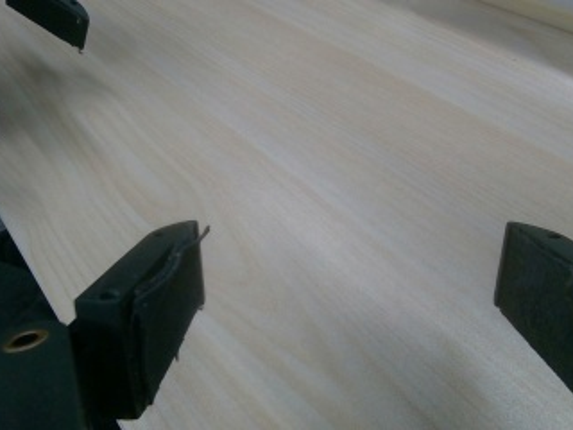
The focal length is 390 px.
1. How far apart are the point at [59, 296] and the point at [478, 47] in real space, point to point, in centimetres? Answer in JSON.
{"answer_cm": 23.1}
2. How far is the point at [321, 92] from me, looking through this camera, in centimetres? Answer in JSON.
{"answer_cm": 20.0}
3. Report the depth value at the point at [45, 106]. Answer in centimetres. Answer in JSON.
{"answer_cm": 23.4}
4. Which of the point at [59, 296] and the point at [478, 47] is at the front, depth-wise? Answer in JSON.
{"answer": "point at [59, 296]"}
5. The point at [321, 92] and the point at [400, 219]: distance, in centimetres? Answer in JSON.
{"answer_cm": 8.5}
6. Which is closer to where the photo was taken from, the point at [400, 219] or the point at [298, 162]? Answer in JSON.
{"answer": "point at [400, 219]"}
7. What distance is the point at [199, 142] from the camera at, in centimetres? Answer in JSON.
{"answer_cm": 19.6}
